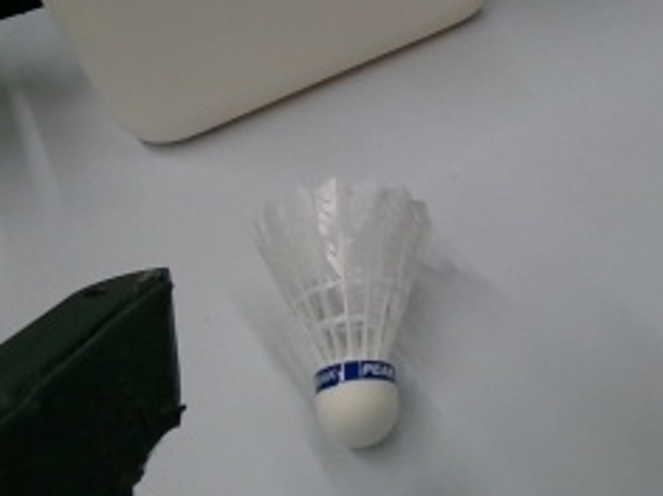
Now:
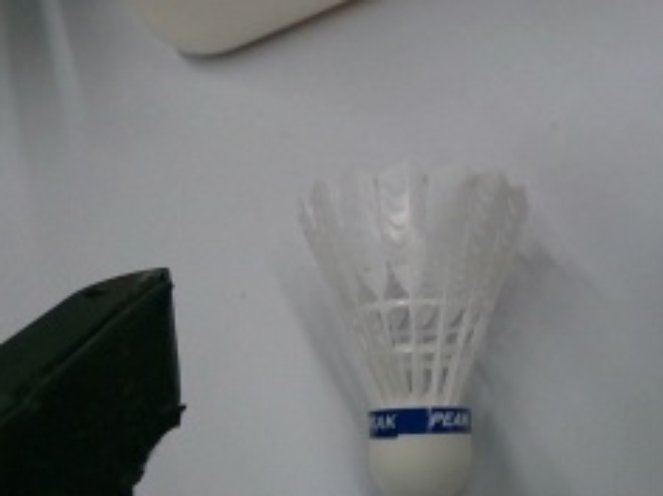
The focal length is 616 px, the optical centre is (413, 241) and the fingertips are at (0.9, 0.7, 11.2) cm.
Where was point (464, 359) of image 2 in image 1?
[387, 327]
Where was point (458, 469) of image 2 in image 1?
[388, 409]
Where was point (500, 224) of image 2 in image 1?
[408, 226]
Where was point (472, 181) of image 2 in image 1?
[384, 193]
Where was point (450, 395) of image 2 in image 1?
[378, 353]
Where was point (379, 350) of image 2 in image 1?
[320, 323]
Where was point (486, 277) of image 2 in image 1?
[400, 266]
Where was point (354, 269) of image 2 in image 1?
[298, 263]
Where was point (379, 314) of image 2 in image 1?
[319, 295]
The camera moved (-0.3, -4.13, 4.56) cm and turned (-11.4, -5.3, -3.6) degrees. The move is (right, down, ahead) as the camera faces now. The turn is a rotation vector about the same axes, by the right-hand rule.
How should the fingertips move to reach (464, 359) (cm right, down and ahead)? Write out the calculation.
In image 1: (387, 327)
Lens distortion: small
With the camera's turn undone = (387, 327) rotated by (11.4, 5.3, 3.6) degrees = (443, 204)
Shift in y = 204 - 359 = -155 px
Pixels from centre = 204 - 241 = -37 px
Depth = (focal length × move down - pixels from centre × move ahead) / shift = (616 × (-4.13) - (-37) × 4.56) / (-155) = (-2544.08 - (-168.72)) / (-155) = -2375.36 / (-155) = 15.3 cm
Right of the camera = (x - centre x) × depth / focal length = (464 - 413) × 15.3 / 616 = 1.3 cm
Down from the camera = (y - centre y) × depth / focal length = (359 - 241) × 15.3 / 616 = 2.9 cm
From the fingertips = (right, down, depth) - fingertips = (1.3, 2.9, 15.3) - (0.9, 0.7, 11.2) = (0.4, 2.2, 4.1) cm
Between the fingers? no
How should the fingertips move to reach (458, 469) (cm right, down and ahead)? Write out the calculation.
In image 1: (388, 409)
Lens distortion: small
With the camera's turn undone = (388, 409) rotated by (11.4, 5.3, 3.6) degrees = (439, 282)
Shift in y = 282 - 469 = -187 px
Pixels from centre = 282 - 241 = 41 px
Depth = (focal length × move down - pixels from centre × move ahead) / shift = (616 × (-4.13) - 41 × 4.56) / (-187) = (-2544.08 - 186.96) / (-187) = -2731.04 / (-187) = 14.6 cm
Right of the camera = (x - centre x) × depth / focal length = (458 - 413) × 14.6 / 616 = 1.1 cm
Down from the camera = (y - centre y) × depth / focal length = (469 - 241) × 14.6 / 616 = 5.4 cm
From the fingertips = (right, down, depth) - fingertips = (1.1, 5.4, 14.6) - (0.9, 0.7, 11.2) = (0.2, 4.7, 3.4) cm
Between the fingers? no
